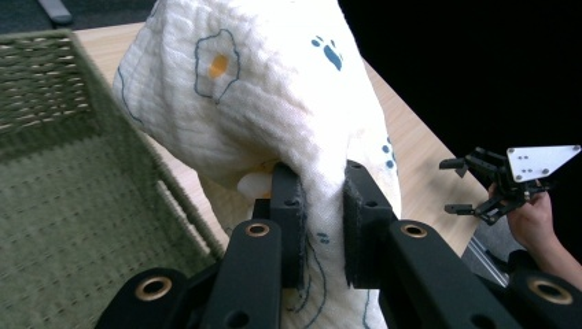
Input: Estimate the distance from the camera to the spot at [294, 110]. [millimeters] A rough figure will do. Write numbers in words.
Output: eighty-seven millimetres
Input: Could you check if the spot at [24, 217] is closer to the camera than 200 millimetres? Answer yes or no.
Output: no
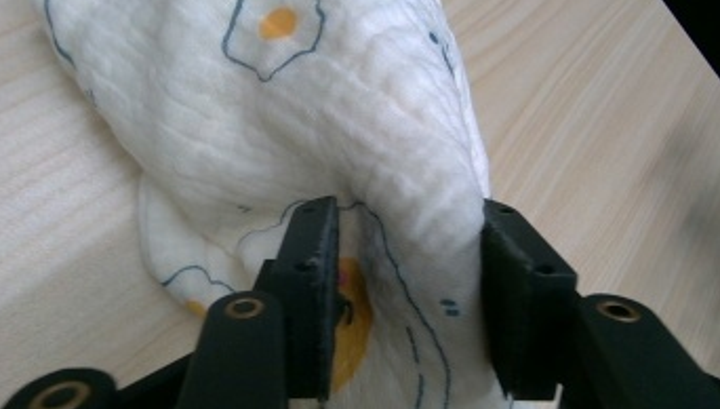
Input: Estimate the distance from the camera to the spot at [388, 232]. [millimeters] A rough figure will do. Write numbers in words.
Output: eighty-seven millimetres
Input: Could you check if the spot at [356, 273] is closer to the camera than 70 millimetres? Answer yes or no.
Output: no
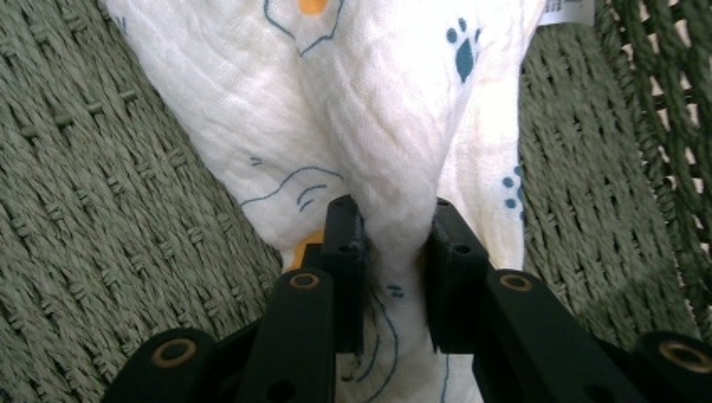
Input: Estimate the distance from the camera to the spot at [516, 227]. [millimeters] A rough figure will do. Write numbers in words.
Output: one hundred fourteen millimetres
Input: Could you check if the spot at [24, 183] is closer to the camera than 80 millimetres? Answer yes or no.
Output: no
